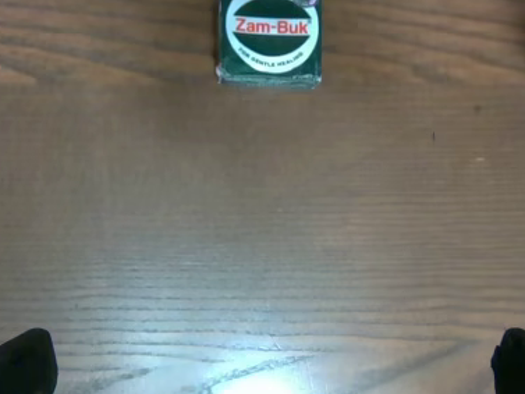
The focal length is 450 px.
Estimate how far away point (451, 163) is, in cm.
31.2
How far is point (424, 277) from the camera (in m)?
0.311
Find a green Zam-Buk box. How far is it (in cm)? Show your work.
Location: (270, 4)
Edge pixels: (219, 29), (321, 30)
Size in pixels = sqrt((321 - 219)**2 + (30 - 29)**2) = 102 px
Actual size ~ 6.1 cm
Depth = focal length * actual size / size in pixels = 450 * 6.1 / 102 = 26.9 cm
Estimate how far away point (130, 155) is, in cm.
28.6
